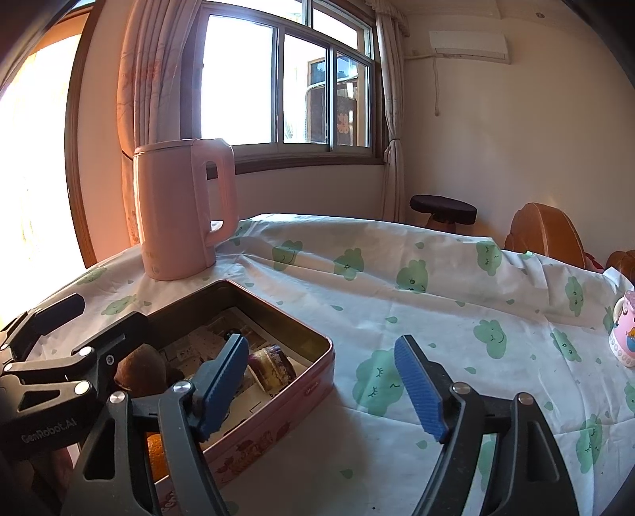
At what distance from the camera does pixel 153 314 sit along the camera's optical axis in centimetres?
18.5

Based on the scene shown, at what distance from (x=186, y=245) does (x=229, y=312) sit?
6.18 inches

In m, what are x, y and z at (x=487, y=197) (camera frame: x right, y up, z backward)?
(1.560, 0.706, -1.808)

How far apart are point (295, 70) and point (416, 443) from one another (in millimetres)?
1829

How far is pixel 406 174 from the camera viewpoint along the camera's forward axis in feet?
7.338

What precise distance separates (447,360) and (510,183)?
2.318 meters

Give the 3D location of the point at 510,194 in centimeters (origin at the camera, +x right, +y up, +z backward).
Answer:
(174.1, 72.4, -163.7)

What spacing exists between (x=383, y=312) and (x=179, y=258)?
303mm

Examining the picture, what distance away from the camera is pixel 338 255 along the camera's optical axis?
13.87 inches

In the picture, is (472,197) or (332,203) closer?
(332,203)

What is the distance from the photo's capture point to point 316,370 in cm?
14.9

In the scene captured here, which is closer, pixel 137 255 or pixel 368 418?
pixel 368 418

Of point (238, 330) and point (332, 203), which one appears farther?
point (332, 203)

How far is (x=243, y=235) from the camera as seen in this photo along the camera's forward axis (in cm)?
40.2

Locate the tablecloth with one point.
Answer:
[437,318]

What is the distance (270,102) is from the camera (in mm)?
1165

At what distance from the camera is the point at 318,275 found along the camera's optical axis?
0.327 metres

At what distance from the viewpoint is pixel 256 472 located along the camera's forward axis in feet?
0.376
